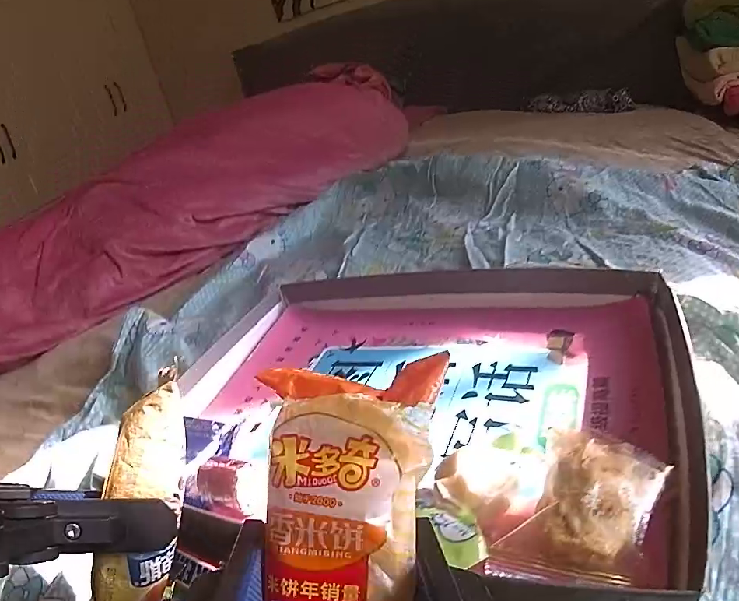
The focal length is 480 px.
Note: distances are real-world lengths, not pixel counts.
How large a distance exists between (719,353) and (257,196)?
28.27 inches

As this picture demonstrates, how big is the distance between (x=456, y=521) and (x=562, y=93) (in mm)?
1949

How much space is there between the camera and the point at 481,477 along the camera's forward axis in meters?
0.166

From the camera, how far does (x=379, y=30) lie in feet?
6.479

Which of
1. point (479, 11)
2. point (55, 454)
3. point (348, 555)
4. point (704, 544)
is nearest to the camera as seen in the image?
point (348, 555)

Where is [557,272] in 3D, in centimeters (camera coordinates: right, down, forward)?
(12.5, -2.3, 30.5)

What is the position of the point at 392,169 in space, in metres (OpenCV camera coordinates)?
(0.035, -0.198, 0.699)

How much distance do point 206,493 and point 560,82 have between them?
196.6 cm

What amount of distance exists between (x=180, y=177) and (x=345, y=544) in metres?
0.767

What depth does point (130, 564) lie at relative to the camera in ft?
0.431

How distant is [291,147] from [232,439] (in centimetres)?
72.7

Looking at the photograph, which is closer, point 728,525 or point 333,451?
point 333,451

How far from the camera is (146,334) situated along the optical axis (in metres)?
0.389

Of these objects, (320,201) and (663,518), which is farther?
(320,201)

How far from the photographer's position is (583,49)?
1.579m

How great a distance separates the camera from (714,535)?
0.140 metres

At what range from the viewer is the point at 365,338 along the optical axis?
34.2 cm

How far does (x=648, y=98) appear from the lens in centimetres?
151.7

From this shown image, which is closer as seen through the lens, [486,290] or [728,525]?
[728,525]

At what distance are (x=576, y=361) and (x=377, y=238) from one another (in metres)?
0.318

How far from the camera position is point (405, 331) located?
337mm

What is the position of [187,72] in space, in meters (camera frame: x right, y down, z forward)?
(-1.056, -1.454, 2.552)

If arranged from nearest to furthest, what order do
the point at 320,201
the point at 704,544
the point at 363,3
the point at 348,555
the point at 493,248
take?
the point at 348,555 → the point at 704,544 → the point at 493,248 → the point at 320,201 → the point at 363,3
